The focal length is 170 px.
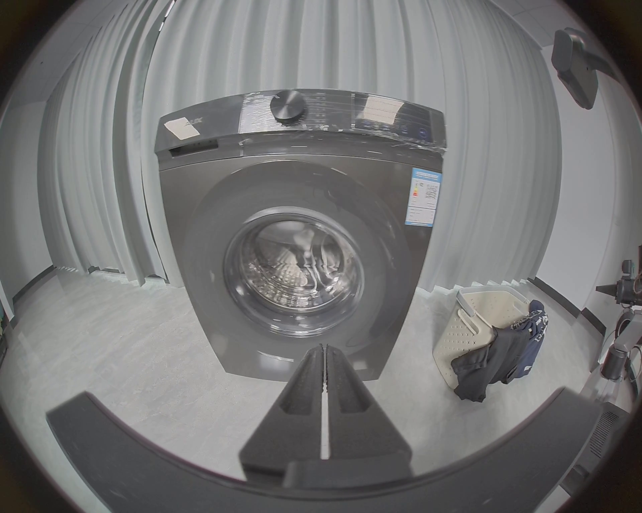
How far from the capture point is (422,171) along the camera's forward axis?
276 millimetres

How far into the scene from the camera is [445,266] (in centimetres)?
107.6

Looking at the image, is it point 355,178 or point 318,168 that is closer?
point 318,168

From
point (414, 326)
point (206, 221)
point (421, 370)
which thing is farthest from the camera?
point (414, 326)

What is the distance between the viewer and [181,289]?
1.037m

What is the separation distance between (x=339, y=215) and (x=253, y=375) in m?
0.627

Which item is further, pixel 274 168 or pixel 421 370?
pixel 421 370

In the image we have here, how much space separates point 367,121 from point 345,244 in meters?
0.222

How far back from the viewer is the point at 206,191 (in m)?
0.288

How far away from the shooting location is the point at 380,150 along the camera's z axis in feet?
0.857

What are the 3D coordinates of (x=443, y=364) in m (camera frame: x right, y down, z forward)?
(0.503, 0.448, 0.551)

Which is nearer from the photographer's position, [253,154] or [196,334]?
[253,154]

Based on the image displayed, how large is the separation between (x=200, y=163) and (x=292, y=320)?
0.418 meters

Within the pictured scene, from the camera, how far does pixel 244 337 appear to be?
411 mm

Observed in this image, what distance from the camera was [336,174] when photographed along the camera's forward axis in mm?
250

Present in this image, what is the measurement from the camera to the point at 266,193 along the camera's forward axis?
0.940ft

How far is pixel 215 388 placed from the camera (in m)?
0.492

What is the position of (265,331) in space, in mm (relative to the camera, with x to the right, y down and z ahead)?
(-141, 195, 420)

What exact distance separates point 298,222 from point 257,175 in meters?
0.116

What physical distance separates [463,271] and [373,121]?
4.456 ft

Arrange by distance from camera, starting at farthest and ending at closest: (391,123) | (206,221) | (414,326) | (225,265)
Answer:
1. (414,326)
2. (225,265)
3. (206,221)
4. (391,123)

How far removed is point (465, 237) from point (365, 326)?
3.500ft

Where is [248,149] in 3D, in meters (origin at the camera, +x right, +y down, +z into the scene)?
(-0.123, -0.182, 0.257)
